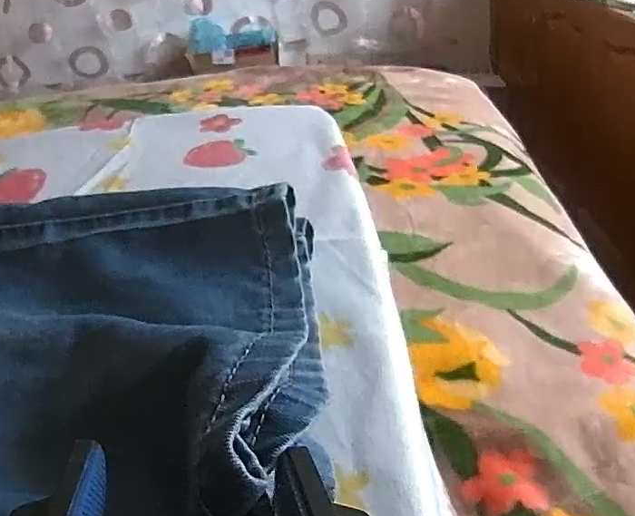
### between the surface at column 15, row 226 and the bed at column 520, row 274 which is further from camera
the bed at column 520, row 274

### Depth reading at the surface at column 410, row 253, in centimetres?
73.1cm

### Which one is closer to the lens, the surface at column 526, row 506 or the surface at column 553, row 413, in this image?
the surface at column 526, row 506

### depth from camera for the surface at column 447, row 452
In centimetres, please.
47.4cm

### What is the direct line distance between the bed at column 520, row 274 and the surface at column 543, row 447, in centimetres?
27.1cm

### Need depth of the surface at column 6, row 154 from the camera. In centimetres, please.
42.1cm

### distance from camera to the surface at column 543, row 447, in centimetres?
47.3cm

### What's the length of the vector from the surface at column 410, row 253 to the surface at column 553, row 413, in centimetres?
29.5cm

